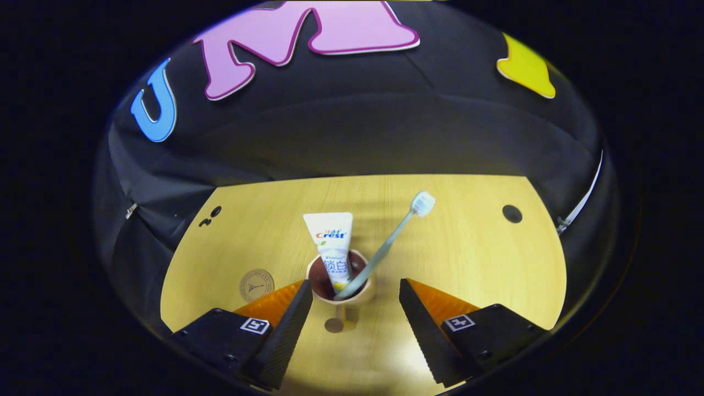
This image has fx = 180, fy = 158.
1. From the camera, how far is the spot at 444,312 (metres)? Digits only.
0.076
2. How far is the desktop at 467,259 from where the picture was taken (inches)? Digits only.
9.6
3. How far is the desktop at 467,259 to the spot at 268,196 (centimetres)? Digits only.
52.9
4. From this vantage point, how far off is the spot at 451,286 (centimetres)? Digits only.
22.0
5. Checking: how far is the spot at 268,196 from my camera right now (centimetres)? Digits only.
48.5
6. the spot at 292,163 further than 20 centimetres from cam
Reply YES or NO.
YES
